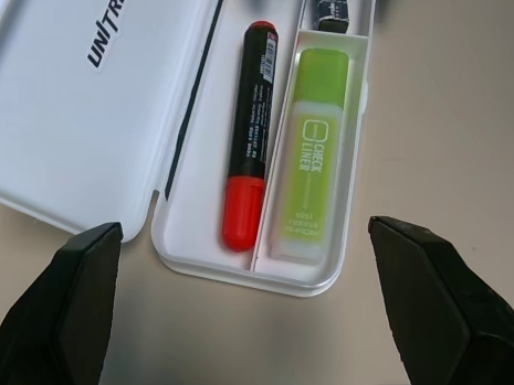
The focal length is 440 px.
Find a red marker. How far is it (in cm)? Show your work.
Position in the image: (249, 135)
Opposite edges: (232, 134), (268, 139)
Apparent size = √((268 − 232)² + (139 − 134)²) = 36 px
Real size ≈ 1.7 cm
Depth = focal length × real size / apparent size = 440 × 1.7 / 36 = 20.8 cm
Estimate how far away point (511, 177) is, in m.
0.21
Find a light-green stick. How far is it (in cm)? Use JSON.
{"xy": [313, 150], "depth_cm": 20.6}
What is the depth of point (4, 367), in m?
0.07
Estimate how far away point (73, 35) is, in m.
0.18
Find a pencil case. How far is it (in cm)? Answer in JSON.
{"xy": [81, 75], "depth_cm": 18.4}
